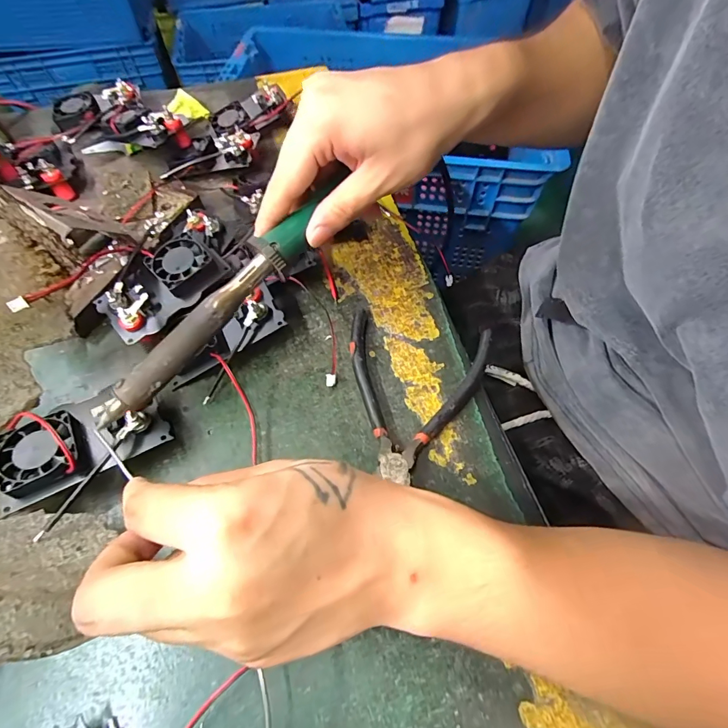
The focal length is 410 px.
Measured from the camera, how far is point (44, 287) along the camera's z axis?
9.85 inches

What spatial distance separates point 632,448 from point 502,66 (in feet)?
0.93

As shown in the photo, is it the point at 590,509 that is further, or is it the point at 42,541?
the point at 590,509

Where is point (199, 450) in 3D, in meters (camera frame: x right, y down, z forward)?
(-0.110, 0.058, 0.277)

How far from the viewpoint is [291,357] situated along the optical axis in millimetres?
314

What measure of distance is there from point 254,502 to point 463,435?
0.17 m

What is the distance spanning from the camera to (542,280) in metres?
0.40

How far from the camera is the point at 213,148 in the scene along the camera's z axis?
39.8cm

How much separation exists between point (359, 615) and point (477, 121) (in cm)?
26.9

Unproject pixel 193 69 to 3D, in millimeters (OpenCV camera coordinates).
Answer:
(-542, -934, 1312)

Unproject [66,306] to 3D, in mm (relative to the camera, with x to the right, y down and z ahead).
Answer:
(-188, -37, 261)

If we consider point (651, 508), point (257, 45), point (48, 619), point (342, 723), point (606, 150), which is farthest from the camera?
point (257, 45)

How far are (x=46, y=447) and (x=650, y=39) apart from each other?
403 millimetres

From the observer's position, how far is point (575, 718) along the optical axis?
206 mm

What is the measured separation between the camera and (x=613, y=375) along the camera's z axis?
31.1 cm

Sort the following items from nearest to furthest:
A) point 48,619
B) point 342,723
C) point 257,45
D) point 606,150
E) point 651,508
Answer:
point 48,619
point 342,723
point 606,150
point 651,508
point 257,45

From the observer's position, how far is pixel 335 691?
0.697 ft

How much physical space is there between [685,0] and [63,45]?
5.822 feet

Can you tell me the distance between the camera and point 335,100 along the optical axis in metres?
0.22

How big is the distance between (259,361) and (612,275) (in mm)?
269

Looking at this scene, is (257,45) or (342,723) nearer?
(342,723)

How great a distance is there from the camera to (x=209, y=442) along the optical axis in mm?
279
